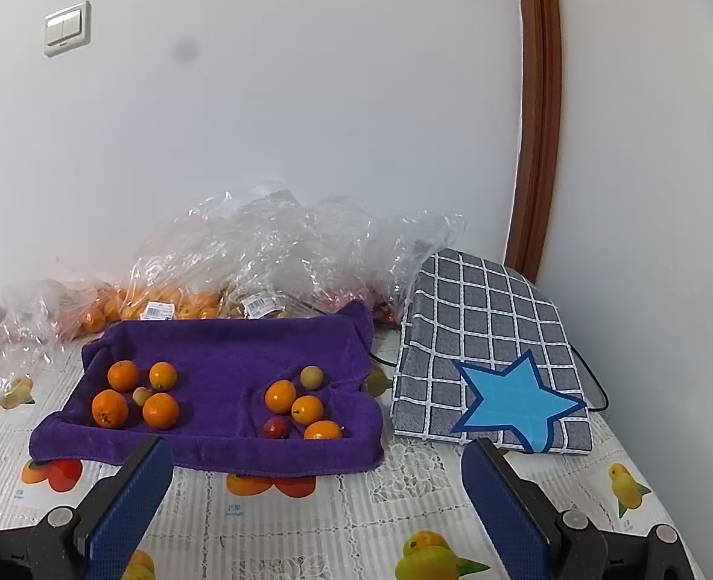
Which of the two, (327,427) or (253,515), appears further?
(327,427)

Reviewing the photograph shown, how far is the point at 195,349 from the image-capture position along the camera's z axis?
1.545 ft

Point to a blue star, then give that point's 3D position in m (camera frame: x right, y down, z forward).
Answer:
(519, 401), at (0.191, 0.122, 0.386)

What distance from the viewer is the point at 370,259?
49.6 cm

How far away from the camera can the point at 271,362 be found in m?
0.459

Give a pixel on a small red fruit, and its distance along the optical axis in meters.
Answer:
[275,428], 0.340 meters

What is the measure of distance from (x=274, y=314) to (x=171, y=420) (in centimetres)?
22.0

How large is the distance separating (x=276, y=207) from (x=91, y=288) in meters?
0.350

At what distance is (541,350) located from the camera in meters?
0.455

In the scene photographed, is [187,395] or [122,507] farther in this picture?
[187,395]

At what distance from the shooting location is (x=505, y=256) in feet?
2.298

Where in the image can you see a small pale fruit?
[140, 396]

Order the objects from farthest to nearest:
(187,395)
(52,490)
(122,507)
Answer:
(187,395)
(52,490)
(122,507)

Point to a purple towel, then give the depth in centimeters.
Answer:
(220,361), 45.2 centimeters

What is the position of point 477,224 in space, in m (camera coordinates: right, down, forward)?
(0.225, -0.124, 0.662)

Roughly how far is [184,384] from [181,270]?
0.215 meters

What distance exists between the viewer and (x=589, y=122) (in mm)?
489

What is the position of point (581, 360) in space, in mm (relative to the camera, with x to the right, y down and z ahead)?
(358, 97, 503)

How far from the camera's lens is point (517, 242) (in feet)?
2.220

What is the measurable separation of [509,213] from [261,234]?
18.03 inches

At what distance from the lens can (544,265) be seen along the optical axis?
26.34 inches
